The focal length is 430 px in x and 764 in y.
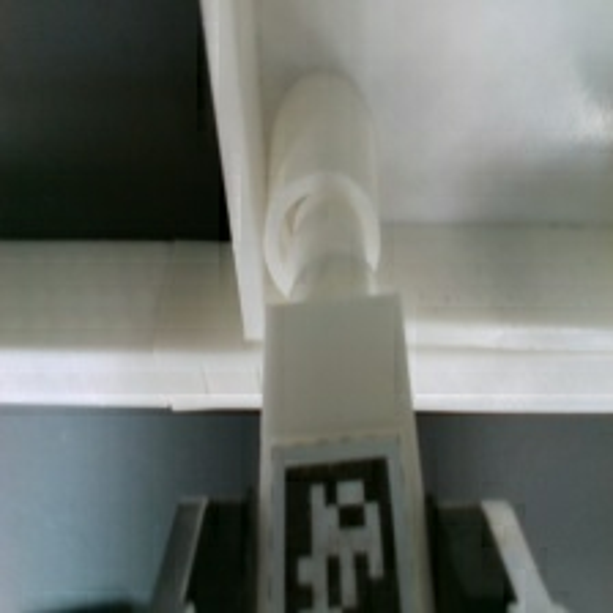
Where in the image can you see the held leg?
(337, 452)

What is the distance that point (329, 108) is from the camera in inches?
4.90

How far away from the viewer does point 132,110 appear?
140 millimetres

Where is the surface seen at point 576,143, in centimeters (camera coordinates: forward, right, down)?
(13.6, 8.3, -2.8)

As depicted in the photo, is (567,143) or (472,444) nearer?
(567,143)

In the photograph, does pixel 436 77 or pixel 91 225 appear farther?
pixel 91 225

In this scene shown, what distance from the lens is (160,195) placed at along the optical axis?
0.156 meters

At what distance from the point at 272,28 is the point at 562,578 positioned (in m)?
0.290

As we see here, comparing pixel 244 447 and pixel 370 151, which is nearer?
pixel 370 151

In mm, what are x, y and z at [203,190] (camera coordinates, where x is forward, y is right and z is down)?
(154, -38, -22)

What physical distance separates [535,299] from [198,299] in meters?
0.113

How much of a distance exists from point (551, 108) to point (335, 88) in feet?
0.215

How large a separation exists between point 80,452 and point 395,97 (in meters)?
0.211

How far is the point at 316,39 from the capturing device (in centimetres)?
12.5

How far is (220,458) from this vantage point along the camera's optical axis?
0.242 metres

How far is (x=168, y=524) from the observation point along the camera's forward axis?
0.284 meters

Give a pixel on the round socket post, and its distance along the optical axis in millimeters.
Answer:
[318, 206], 106 millimeters

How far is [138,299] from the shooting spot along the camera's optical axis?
0.156 metres

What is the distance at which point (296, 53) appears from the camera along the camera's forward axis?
4.99 inches
